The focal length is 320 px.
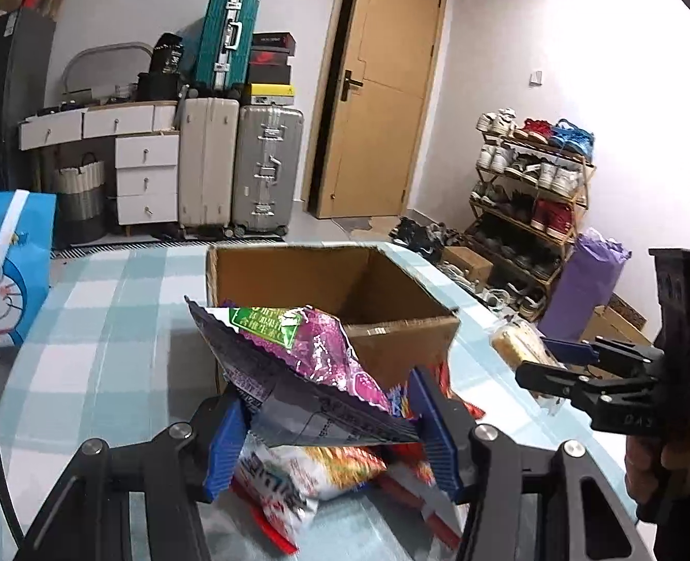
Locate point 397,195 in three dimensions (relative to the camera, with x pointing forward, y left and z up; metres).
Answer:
(3.657, -0.626, 1.008)

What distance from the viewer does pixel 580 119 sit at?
181.0cm

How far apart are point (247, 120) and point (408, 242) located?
173.3 centimetres

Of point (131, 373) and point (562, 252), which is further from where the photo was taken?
point (562, 252)

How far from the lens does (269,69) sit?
209.6cm

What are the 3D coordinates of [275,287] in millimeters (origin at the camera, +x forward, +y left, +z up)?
(521, 116, -11)

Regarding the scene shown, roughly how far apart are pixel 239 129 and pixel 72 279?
2004 mm

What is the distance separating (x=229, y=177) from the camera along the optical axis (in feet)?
7.49

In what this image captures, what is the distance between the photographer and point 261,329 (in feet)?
0.34

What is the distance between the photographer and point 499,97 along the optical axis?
2517 mm

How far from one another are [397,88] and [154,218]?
273.2 cm

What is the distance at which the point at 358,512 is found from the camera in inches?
10.70

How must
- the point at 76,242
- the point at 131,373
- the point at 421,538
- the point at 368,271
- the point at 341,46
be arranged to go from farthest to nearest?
the point at 341,46 → the point at 76,242 → the point at 368,271 → the point at 131,373 → the point at 421,538

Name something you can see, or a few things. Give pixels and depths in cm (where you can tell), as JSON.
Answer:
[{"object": "open cardboard box", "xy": [395, 340]}, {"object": "shoe rack", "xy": [529, 190]}, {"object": "purple snack bag", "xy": [302, 371], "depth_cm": 9.8}]

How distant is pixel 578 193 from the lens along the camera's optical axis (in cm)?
175.8

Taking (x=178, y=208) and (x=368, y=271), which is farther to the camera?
(x=178, y=208)

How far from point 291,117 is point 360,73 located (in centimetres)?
109.6

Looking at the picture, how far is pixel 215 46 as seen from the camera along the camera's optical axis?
1.79 meters
